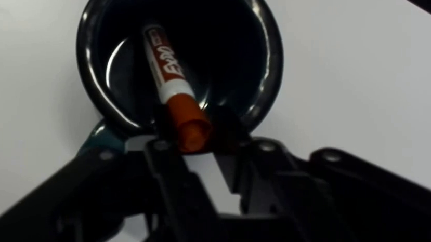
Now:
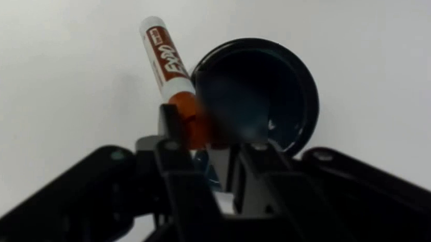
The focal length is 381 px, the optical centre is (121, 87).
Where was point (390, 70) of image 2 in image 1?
[378, 106]
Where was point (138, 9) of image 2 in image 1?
out of view
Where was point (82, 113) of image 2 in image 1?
out of view
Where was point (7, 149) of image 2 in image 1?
out of view
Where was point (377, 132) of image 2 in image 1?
hidden
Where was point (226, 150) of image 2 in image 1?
on the gripper
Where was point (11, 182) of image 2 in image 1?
out of view
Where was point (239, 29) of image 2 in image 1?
out of view
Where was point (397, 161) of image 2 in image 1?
hidden
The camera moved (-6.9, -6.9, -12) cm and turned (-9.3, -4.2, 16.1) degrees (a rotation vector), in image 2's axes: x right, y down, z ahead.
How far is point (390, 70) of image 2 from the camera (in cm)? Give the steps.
In image 1: (378, 106)
Lens distortion: small
With the camera's turn undone = (378, 106) rotated by (9.3, 4.2, -16.1) degrees = (412, -38)
Parallax in y = -38 - 70 = -108 px
Pixels from centre = -38 - 87 = -125 px
Depth = (focal length * move down - pixels from centre * move ahead) / parallax = (381 * (-6.9) - (-125) * (-12)) / (-108) = (-2628.9 - 1500) / (-108) = -4128.9 / (-108) = 38.2 cm
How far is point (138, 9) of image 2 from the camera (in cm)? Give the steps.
In image 1: out of view, so can't triangulate
Depth ≈ 39.3 cm
